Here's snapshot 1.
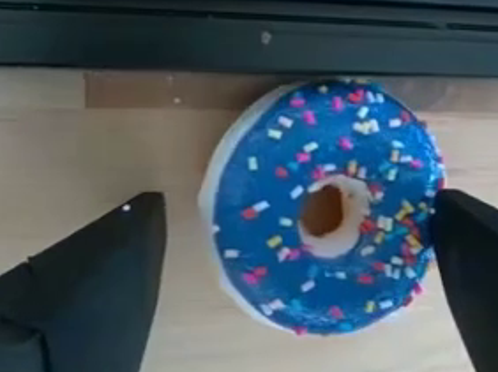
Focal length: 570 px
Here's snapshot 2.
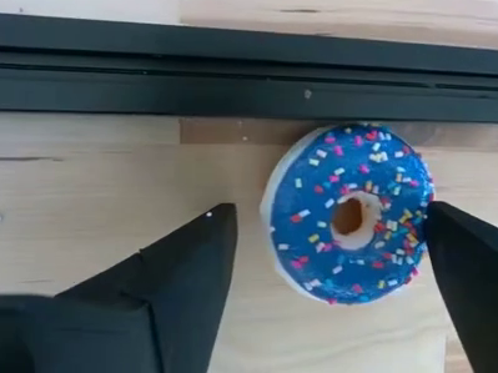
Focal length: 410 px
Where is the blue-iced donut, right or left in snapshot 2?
right

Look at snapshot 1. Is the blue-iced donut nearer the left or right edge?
right

